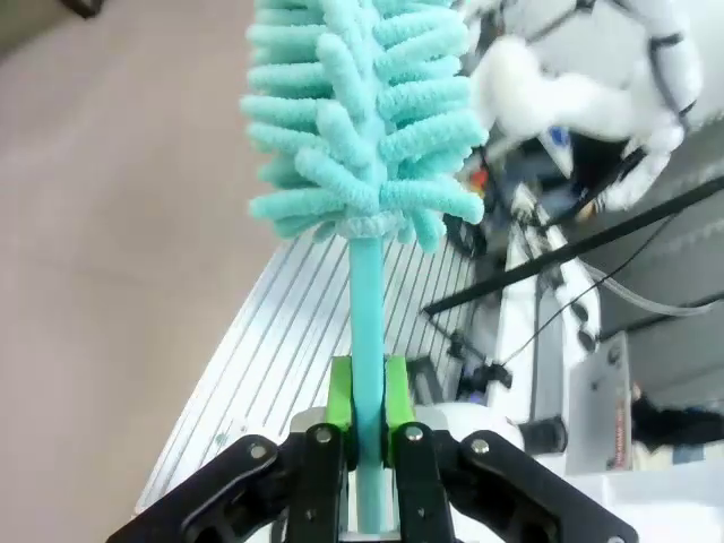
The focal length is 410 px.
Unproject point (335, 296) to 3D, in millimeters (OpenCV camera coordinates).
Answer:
(-49, 33, 726)

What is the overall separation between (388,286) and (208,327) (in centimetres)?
45.8

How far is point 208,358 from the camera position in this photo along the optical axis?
40.6 centimetres

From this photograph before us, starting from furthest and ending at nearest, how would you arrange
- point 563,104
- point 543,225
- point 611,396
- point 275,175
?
point 543,225 > point 611,396 > point 563,104 > point 275,175

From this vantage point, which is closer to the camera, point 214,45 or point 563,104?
point 214,45

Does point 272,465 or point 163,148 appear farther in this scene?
point 163,148

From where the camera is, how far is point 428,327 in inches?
33.53

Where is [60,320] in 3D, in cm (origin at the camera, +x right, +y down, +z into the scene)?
(-28.6, 4.0, 31.3)

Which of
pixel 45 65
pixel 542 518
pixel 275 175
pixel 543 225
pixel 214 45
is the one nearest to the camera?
pixel 542 518

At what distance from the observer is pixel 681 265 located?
2.222 m

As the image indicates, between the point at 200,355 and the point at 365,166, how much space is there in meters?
0.361

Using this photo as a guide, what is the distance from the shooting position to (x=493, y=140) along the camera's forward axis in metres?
0.867

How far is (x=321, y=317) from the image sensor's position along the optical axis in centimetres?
69.4

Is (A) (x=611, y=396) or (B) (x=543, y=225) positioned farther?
(B) (x=543, y=225)

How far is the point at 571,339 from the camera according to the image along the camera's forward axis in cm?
107.4

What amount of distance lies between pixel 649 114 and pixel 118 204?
912 millimetres

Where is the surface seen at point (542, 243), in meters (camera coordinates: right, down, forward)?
(0.512, -0.099, 1.098)

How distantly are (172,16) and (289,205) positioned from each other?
60.8cm

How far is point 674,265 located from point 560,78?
7.764 ft

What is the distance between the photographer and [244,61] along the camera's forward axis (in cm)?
56.1

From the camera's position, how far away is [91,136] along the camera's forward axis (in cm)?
37.6

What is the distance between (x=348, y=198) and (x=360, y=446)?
3.02 inches

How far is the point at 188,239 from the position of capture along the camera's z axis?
43.0cm
